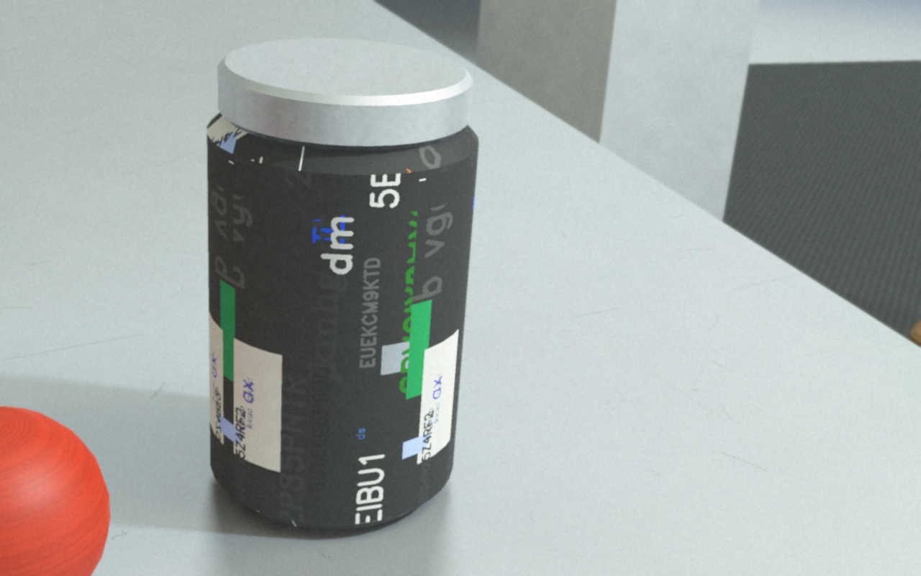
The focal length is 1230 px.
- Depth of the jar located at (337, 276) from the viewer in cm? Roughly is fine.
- Its depth is about 34 cm.
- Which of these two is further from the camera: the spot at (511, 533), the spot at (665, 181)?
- The spot at (665, 181), it's more distant.
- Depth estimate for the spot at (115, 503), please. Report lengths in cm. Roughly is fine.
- Depth: 38 cm.
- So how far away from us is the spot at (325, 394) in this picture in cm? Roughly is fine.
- Depth: 35 cm.
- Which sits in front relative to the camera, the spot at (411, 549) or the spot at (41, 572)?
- The nearer one is the spot at (41, 572).
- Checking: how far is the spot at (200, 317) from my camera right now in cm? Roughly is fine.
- 51 cm or so.
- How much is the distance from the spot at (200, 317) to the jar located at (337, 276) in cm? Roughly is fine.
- Best guess: 19 cm.
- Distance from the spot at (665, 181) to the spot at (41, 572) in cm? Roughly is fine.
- The distance is about 230 cm.
